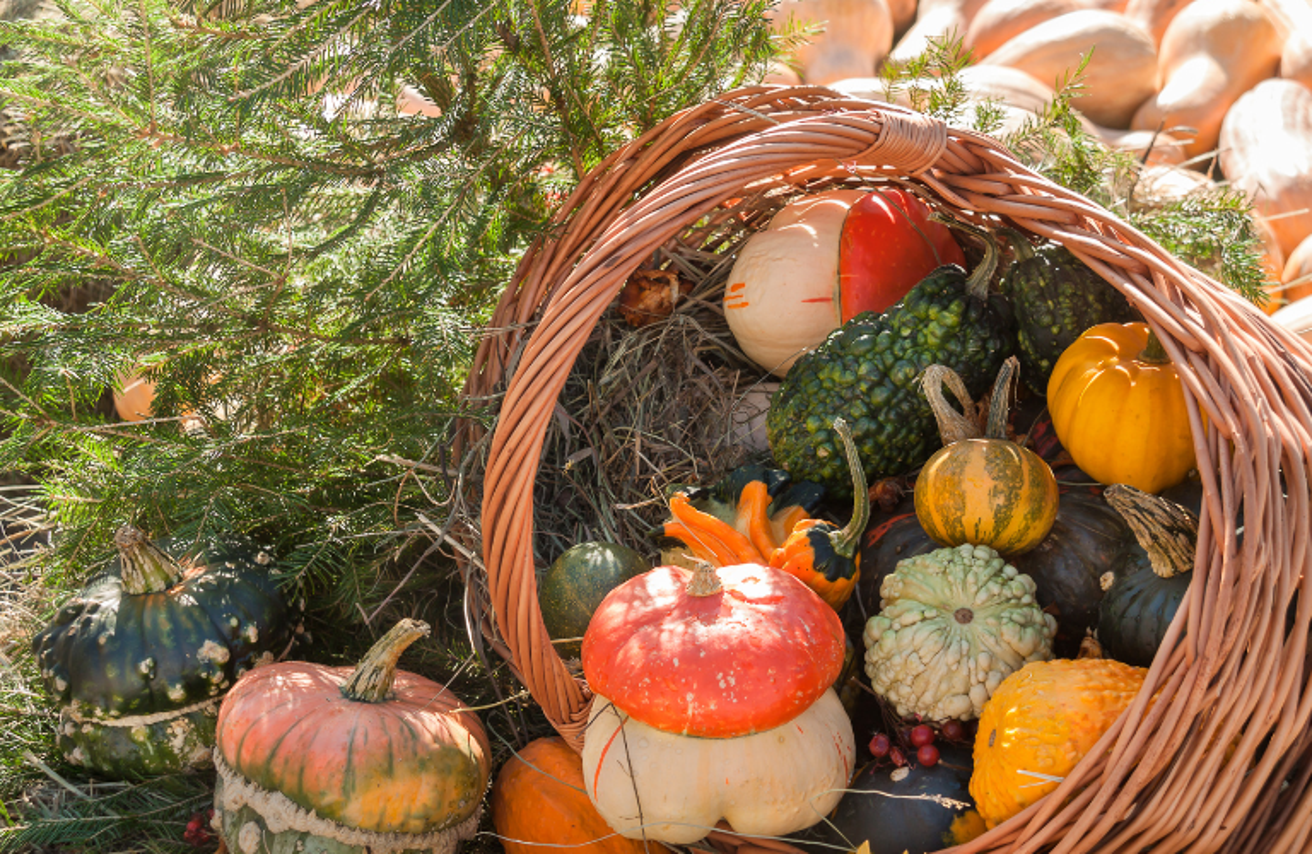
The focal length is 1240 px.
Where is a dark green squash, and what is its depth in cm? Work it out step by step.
Location: (1046, 562)
Edges: (861, 555), (1121, 555)
Span in pixels = 1121 − 861 = 260 px
Actual span ≈ 15.4 cm
Distance from the camera = focal length × actual span ÷ span in pixels = 1240 × 15.4 ÷ 260 = 73.4 cm
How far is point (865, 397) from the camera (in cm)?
80.4
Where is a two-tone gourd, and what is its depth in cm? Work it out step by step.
Location: (713, 704)
Edges: (696, 841), (726, 567)
Span in pixels = √((726 − 696)² + (841 − 567)²) = 276 px
Actual span ≈ 14.1 cm
Distance from the camera = focal length × actual span ÷ span in pixels = 1240 × 14.1 ÷ 276 = 63.3 cm
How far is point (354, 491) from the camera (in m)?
0.899
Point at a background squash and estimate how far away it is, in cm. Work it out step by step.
Location: (159, 649)
Edges: (64, 752), (258, 550)
Span in pixels = √((258 − 64)² + (752 − 550)²) = 280 px
Actual span ≈ 18.0 cm
Distance from the camera = focal length × actual span ÷ span in pixels = 1240 × 18.0 ÷ 280 = 79.7 cm
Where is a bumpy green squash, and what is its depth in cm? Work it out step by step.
Location: (889, 378)
Edges: (779, 463), (995, 269)
Span in pixels = √((995 − 779)² + (463 − 269)²) = 290 px
Actual span ≈ 18.8 cm
Distance from the camera = focal length × actual span ÷ span in pixels = 1240 × 18.8 ÷ 290 = 80.4 cm
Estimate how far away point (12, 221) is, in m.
0.839
